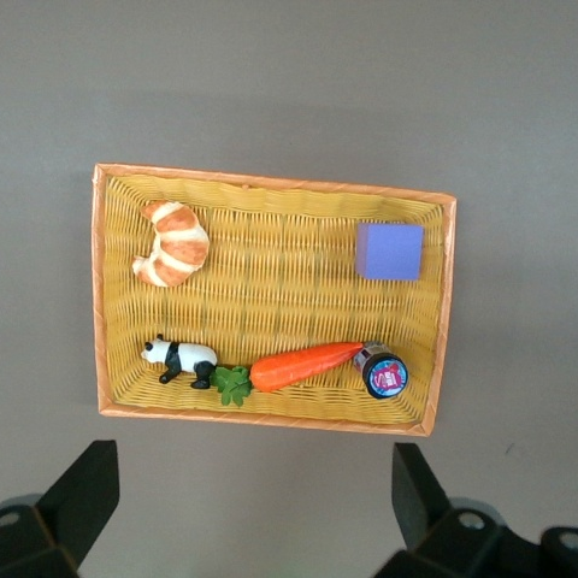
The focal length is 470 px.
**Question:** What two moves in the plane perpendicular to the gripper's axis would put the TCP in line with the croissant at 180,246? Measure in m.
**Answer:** left 0.106 metres, then up 0.084 metres

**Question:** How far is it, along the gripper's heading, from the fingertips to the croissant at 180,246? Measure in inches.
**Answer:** approximately 14.2 inches

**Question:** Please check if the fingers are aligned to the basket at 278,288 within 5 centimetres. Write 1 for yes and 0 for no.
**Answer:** 1

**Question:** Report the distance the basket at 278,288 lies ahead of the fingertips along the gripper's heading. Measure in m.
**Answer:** approximately 0.419 metres

